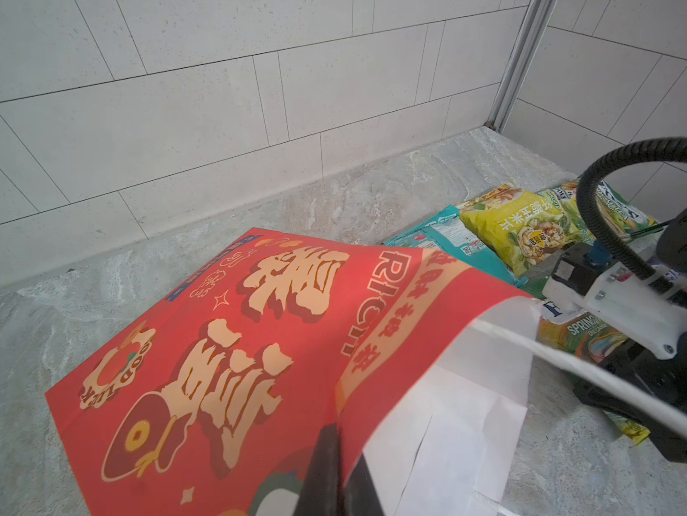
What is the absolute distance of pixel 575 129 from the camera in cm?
63.3

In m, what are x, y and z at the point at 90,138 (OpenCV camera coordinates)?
(-0.328, -0.145, 0.370)

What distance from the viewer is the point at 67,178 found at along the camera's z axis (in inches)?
14.90

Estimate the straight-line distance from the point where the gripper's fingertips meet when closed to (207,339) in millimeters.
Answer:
110

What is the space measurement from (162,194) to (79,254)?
15.1 centimetres

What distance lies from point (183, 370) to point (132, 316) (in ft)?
0.829

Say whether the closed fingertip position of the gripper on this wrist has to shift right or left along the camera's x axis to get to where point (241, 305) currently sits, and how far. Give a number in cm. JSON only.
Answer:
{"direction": "left", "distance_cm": 6.2}

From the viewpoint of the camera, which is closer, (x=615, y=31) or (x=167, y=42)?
(x=167, y=42)

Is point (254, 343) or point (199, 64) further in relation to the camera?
point (199, 64)

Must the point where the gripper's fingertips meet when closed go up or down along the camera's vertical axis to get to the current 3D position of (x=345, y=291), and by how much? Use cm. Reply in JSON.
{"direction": "up", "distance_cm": 3.7}

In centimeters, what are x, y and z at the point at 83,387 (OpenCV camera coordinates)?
(-15.6, 7.2, 16.5)

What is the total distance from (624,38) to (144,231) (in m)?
0.886

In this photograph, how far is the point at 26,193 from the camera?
36.5 cm

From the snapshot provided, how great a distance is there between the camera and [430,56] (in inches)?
21.03

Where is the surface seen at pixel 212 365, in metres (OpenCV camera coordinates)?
(-0.072, 0.055, 0.155)

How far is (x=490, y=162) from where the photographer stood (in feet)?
1.876

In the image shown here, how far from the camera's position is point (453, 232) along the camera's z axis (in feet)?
1.435

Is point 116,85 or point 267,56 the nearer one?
point 116,85

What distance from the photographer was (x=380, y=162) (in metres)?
0.572

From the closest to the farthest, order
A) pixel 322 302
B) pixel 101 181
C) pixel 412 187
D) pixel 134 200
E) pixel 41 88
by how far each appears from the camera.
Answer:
pixel 322 302, pixel 41 88, pixel 101 181, pixel 134 200, pixel 412 187

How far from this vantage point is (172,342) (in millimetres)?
169

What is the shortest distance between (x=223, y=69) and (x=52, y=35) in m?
0.176

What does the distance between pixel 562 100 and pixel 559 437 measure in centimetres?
65.3

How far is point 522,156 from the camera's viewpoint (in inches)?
23.10

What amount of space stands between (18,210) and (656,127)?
1010mm

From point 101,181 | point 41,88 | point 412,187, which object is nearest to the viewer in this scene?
point 41,88

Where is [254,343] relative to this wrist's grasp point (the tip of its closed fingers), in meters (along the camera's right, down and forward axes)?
(-0.045, -0.011, 0.056)
